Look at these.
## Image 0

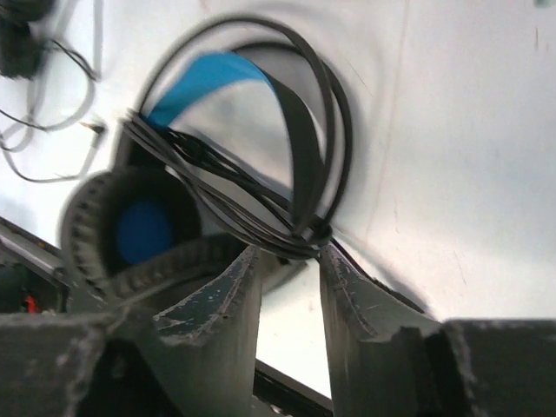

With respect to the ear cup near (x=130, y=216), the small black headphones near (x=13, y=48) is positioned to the left in the frame.
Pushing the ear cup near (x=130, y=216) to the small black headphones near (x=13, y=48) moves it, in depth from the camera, farther
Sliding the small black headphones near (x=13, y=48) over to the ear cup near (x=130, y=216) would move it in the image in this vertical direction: down.
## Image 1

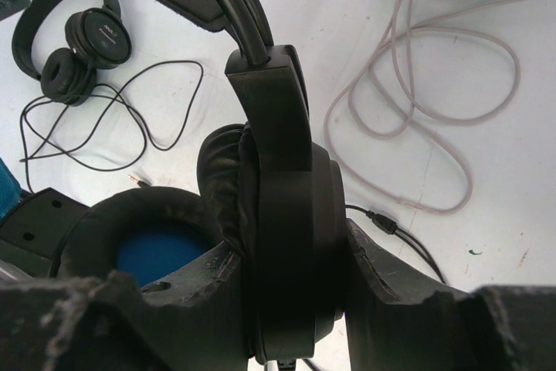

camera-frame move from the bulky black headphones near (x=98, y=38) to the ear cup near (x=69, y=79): 3.6cm left, 4.8cm down and 0.1cm forward
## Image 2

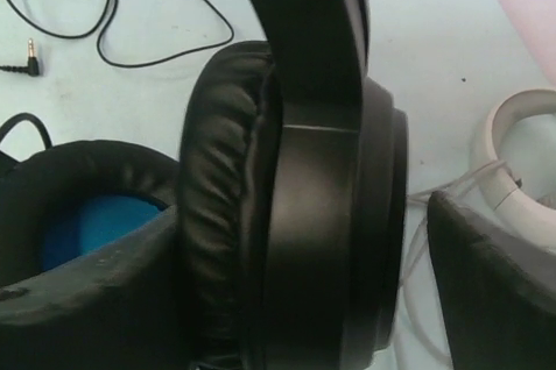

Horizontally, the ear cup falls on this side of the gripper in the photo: left
